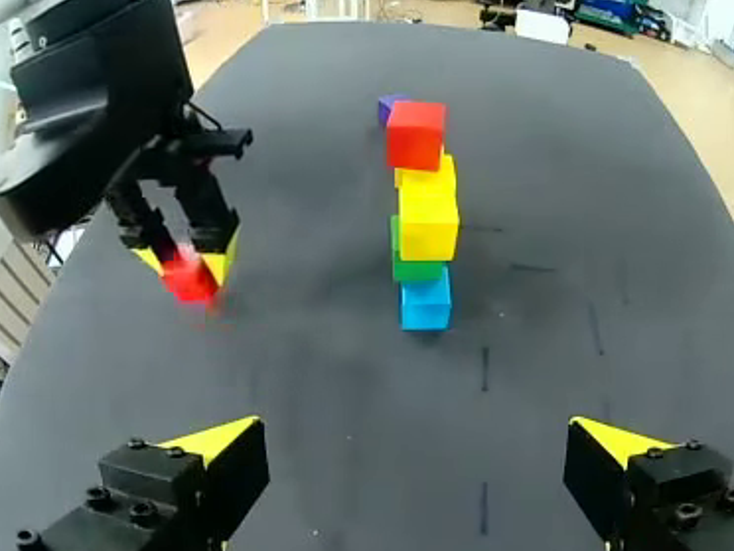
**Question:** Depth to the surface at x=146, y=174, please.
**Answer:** Approx. 188 mm

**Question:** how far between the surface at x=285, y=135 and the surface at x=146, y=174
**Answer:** Approx. 252 mm

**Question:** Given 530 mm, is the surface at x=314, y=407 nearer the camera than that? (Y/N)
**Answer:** Y

